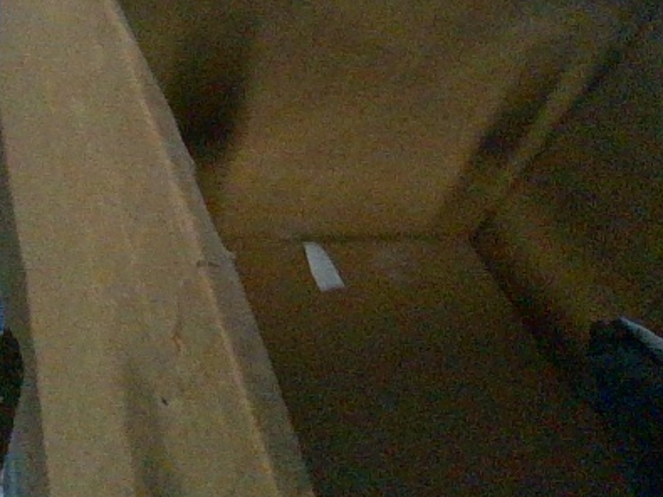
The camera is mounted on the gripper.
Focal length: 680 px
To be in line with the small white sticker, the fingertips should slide 35mm to the right.
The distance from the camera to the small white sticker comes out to 394mm.
